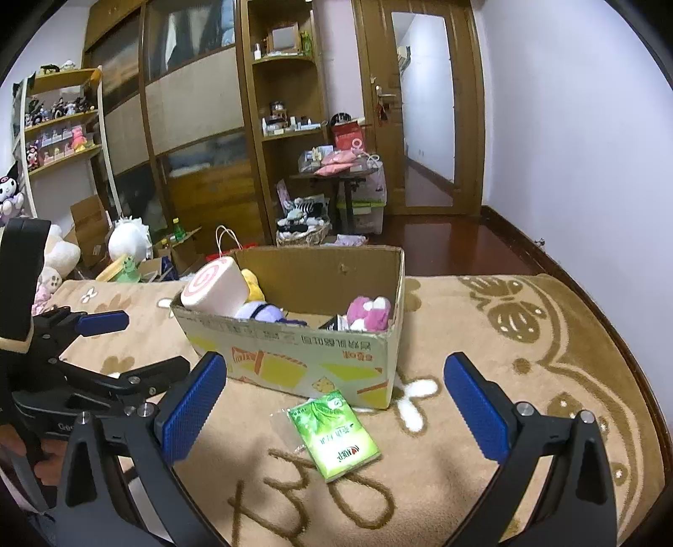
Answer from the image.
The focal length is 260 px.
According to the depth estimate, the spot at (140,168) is 1.23m from the camera.
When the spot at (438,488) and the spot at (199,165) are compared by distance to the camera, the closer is the spot at (438,488).
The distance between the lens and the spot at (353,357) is 0.20m.
